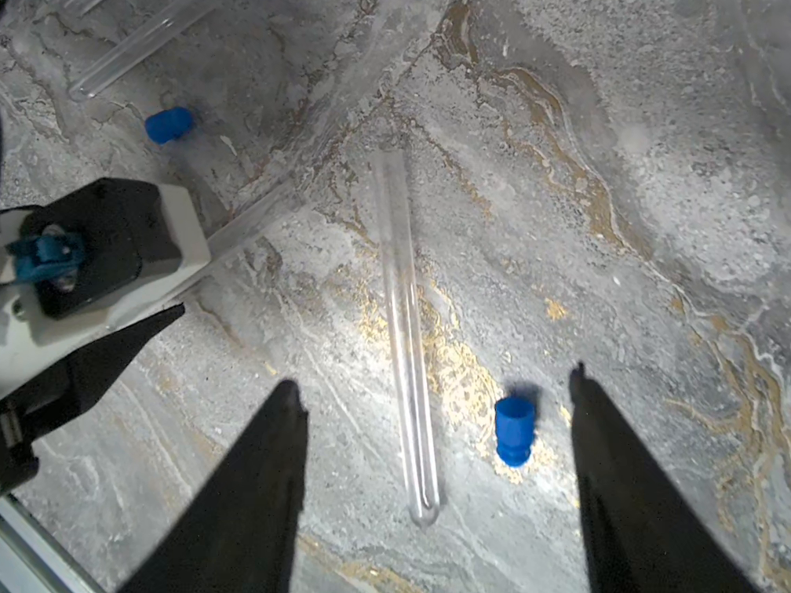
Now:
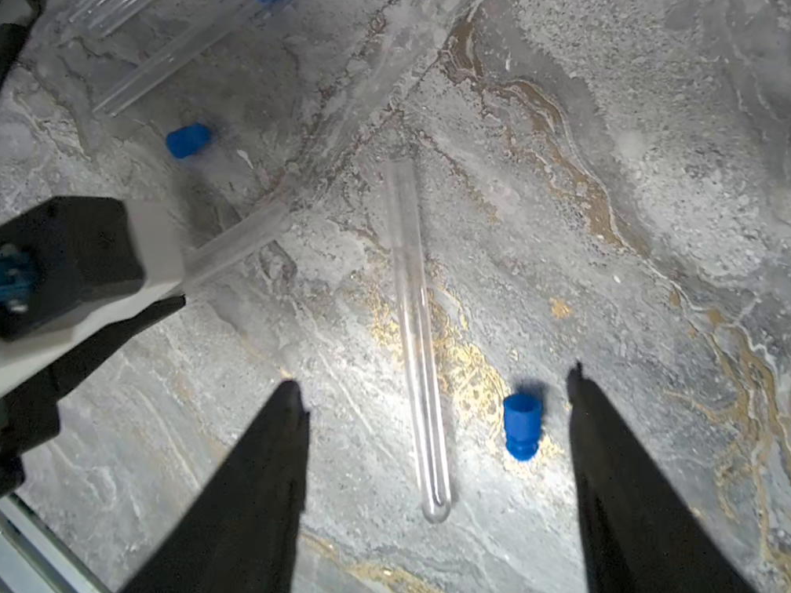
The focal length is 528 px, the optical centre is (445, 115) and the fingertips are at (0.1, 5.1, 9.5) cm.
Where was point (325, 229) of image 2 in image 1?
[311, 220]
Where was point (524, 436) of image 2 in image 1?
[516, 442]
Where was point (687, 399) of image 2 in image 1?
[687, 408]
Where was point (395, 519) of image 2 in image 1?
[382, 520]
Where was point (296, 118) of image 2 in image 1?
[281, 103]
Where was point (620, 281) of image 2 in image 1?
[620, 283]
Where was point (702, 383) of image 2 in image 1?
[704, 392]
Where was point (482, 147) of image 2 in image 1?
[477, 138]
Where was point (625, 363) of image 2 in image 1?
[623, 369]
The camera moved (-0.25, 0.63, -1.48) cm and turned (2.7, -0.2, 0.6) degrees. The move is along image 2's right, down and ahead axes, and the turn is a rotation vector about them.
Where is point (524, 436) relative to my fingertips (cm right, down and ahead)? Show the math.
In image 1: (516, 442)
Lens distortion: small
Without the rotation = (516, 442) rotated by (-2.7, 0.2, -0.6) degrees = (524, 477)
Shift in y = 477 - 436 = 41 px
Pixels from centre = 477 - 115 = 362 px
Depth = (focal length · move down - pixels from centre · move ahead) / shift = (528 · 0.63 - 362 · (-1.48)) / 41 = (332.64 - (-535.76)) / 41 = 868.4 / 41 = 21.2 cm
Right of the camera ≈ 3.2 cm
Down from the camera ≈ 12.1 cm
From the fingertips = (right, down, depth) - fingertips = (3.2, 12.1, 21.2) - (0.1, 5.1, 9.5) = (3.1, 7.0, 11.7) cm
If I closed now, would that point be between the fingertips? no
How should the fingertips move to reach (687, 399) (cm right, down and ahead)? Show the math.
In image 1: (687, 408)
Lens distortion: small
Without the rotation = (687, 408) rotated by (-2.7, 0.2, -0.6) degrees = (699, 439)
Shift in y = 439 - 399 = 40 px
Pixels from centre = 439 - 115 = 324 px
Depth = (focal length · move down - pixels from centre · move ahead) / shift = (528 · 0.63 - 324 · (-1.48)) / 40 = (332.64 - (-479.52)) / 40 = 812.16 / 40 = 20.3 cm
Right of the camera ≈ 9.3 cm
Down from the camera ≈ 10.2 cm
From the fingertips = (right, down, depth) - fingertips = (9.3, 10.2, 20.3) - (0.1, 5.1, 9.5) = (9.2, 5.1, 10.8) cm
If I closed now, would that point be between the fingertips? no
